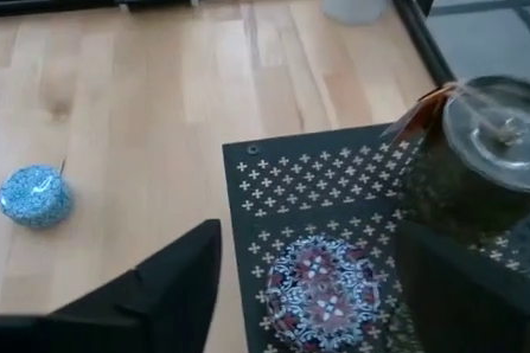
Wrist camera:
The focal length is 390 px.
If this image were split down the middle into two tiles, which tile would hold the part of the silvery holder at pixel [497, 146], left or right? right
To move the silvery holder at pixel [497, 146] toward the middle of the image, do I slide it left or right? left
